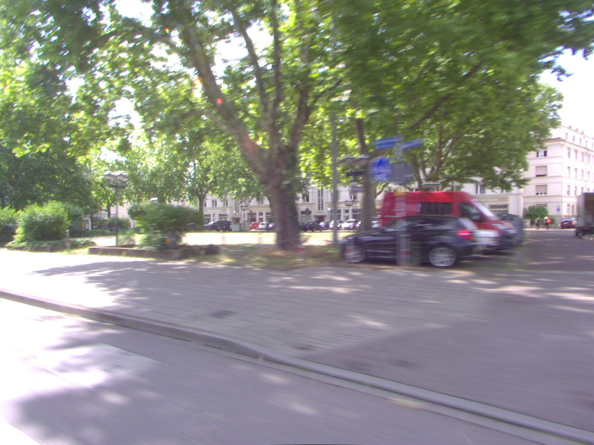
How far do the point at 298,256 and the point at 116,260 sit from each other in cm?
663

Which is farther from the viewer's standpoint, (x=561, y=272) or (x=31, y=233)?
(x=31, y=233)

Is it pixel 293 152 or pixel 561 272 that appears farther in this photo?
pixel 293 152

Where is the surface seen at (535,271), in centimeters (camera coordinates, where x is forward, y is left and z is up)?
(918, -621, -123)

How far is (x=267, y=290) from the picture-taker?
7541 mm

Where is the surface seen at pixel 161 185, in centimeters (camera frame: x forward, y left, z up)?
(5578, 2023, 524)

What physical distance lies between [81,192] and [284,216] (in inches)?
1767

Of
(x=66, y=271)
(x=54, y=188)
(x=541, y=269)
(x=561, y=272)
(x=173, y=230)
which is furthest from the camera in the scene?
(x=54, y=188)

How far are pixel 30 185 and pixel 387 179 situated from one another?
158 feet

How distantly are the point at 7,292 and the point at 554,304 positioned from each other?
11036 millimetres

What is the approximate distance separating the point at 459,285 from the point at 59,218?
19.8 meters

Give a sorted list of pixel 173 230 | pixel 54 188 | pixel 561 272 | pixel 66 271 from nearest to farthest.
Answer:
1. pixel 561 272
2. pixel 66 271
3. pixel 173 230
4. pixel 54 188

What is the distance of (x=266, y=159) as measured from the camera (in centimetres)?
1433

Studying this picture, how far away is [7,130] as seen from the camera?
49.7 feet

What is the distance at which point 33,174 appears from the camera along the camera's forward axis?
44016mm

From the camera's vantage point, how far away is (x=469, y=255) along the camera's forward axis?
363 inches

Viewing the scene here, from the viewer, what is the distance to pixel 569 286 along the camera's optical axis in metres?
7.14

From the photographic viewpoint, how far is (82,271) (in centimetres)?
1108

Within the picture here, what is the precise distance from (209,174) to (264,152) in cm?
4463

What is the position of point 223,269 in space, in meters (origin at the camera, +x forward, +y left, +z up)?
(10.46, 2.07, -1.29)

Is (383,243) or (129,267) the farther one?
(129,267)

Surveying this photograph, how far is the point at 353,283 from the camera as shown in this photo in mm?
7921

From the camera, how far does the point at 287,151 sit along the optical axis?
46.6 ft
